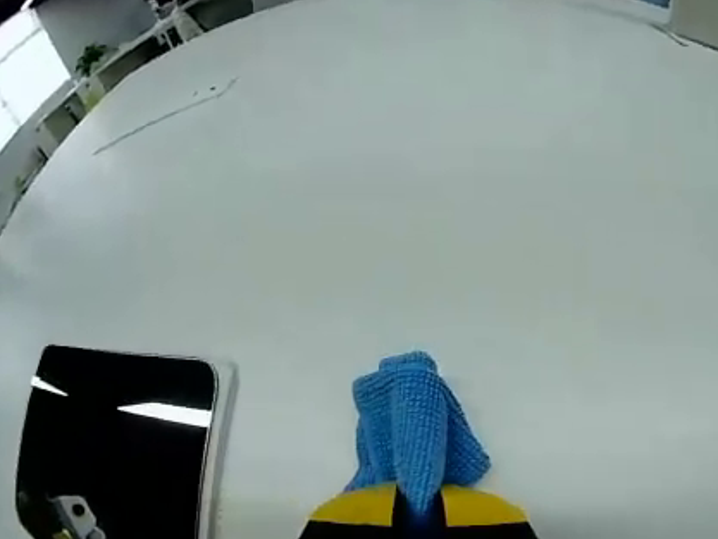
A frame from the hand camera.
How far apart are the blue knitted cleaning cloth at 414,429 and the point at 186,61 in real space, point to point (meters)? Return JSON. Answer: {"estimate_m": 0.904}
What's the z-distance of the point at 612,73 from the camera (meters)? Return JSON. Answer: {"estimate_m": 0.279}
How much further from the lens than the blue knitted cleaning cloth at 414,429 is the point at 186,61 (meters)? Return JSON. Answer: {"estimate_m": 0.580}
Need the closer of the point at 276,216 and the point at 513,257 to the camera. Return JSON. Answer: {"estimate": "point at 513,257"}
